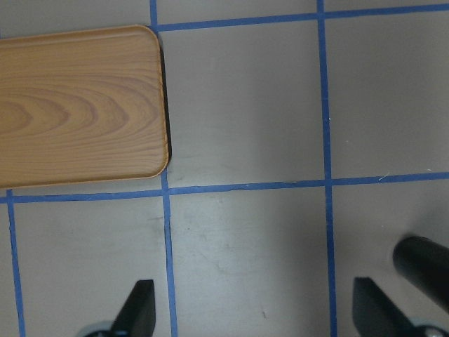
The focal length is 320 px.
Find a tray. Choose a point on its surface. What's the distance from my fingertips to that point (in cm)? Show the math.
Where the fingertips would meet: pixel (251, 286), depth ≈ 16.0 cm
Tray: pixel (83, 112), depth ≈ 48.2 cm
Forward = object depth - fingertip depth = 48.2 - 16.0 = 32.2 cm
Right of the fingertips ≈ -22.7 cm
Down from the fingertips ≈ -14.1 cm
Distance = √(forward² + right² + down²) = √(32.2² + (-22.7)² + (-14.1)²) = 41.8 cm
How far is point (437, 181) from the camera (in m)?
0.471
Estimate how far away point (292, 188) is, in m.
0.479
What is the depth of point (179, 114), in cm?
48.0
